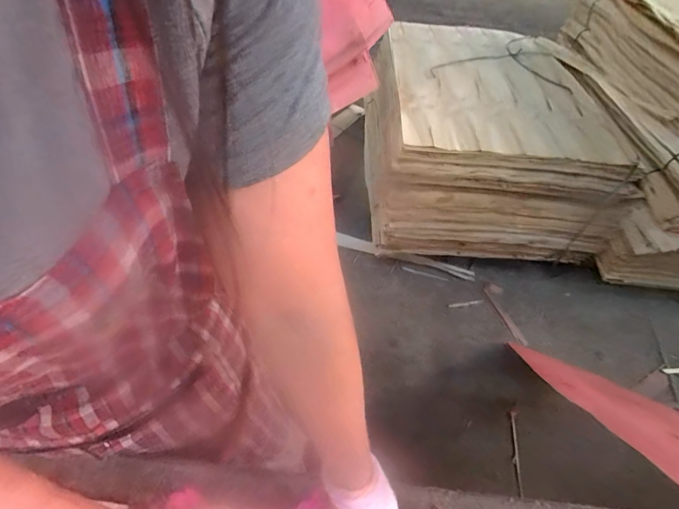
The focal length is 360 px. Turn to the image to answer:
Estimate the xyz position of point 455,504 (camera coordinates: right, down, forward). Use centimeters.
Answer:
(13.9, 30.1, 43.1)

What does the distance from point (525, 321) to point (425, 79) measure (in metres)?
1.030

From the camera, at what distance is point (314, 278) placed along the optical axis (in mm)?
233

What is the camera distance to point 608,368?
1.240 m

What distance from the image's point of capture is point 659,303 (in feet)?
4.542

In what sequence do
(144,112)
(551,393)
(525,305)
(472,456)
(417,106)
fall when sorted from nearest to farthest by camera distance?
(144,112), (472,456), (551,393), (417,106), (525,305)

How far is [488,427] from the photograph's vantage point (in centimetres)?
111.4

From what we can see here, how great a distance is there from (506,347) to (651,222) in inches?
25.23

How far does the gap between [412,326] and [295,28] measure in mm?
1298

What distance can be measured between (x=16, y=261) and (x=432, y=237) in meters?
1.322

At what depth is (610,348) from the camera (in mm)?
1300

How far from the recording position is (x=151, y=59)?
12.1 centimetres

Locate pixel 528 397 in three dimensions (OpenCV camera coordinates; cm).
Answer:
(63.1, 47.9, 119.7)

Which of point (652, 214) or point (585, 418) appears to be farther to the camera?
point (652, 214)

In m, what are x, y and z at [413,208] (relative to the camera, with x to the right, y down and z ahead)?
(0.258, -0.161, 1.253)

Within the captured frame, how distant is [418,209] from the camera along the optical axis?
4.114ft

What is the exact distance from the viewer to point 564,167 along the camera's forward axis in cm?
120.5

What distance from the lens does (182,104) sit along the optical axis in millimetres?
136

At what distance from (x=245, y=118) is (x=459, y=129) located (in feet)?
3.820

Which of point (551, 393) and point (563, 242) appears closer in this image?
point (551, 393)

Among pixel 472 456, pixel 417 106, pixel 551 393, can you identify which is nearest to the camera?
pixel 472 456

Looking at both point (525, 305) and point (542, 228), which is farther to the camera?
point (525, 305)

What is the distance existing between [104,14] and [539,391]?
1.403 m
